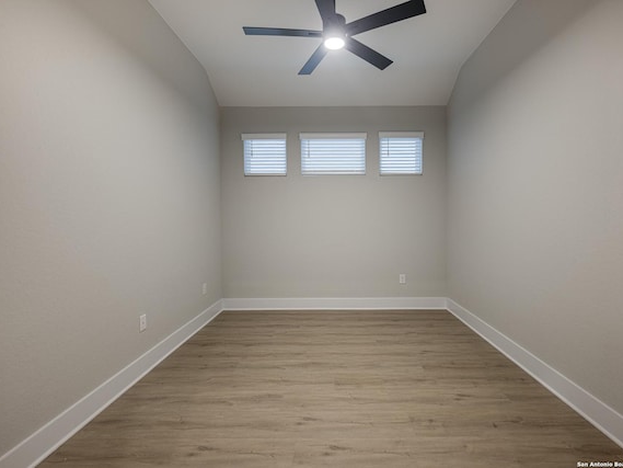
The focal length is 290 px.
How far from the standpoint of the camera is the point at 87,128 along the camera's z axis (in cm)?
174

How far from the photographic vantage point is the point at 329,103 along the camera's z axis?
3877 millimetres

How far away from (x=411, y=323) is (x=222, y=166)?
3148mm

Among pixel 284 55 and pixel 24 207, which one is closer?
pixel 24 207

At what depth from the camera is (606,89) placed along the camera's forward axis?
1.52 m

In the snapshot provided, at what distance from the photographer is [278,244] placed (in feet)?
13.1

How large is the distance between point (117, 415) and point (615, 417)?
2752 millimetres

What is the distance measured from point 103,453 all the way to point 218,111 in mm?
3689

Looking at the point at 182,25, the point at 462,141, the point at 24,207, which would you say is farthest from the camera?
the point at 462,141

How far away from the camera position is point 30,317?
141 centimetres

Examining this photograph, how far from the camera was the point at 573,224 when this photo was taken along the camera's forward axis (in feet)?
5.70

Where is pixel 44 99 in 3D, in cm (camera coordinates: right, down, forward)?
(-133, -67, 149)

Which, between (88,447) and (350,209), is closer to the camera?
(88,447)

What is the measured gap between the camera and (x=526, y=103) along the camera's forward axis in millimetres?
2201

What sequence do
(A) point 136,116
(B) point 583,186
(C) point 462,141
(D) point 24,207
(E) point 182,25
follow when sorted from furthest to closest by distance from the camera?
(C) point 462,141
(E) point 182,25
(A) point 136,116
(B) point 583,186
(D) point 24,207

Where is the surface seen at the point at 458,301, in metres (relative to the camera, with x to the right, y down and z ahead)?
(1.82, 0.84, 3.52)

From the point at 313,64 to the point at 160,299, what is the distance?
2.49 metres

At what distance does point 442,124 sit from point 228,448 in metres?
4.17

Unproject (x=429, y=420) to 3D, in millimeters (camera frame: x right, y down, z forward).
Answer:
(682, 1068, 1639)

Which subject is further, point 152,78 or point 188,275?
point 188,275

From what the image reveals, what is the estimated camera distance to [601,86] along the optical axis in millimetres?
1551

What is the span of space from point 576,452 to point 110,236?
112 inches

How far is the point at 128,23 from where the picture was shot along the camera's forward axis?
2.13 m
